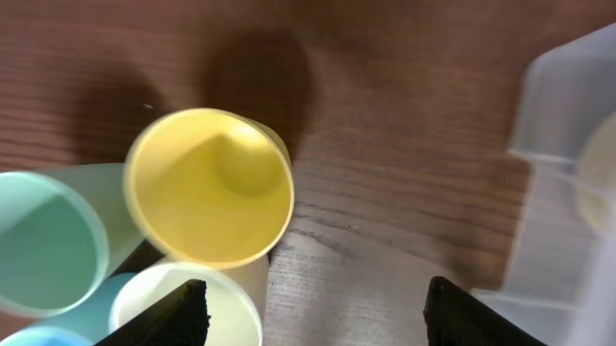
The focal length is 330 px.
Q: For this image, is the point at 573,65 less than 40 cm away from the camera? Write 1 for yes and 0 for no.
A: 1
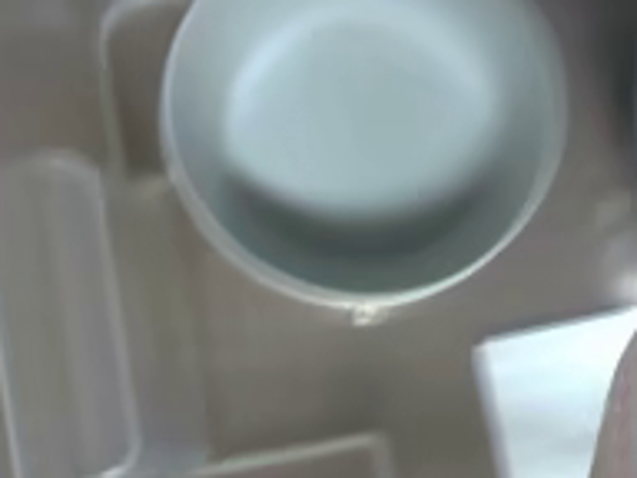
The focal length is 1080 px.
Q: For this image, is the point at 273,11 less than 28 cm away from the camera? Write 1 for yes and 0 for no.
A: 0
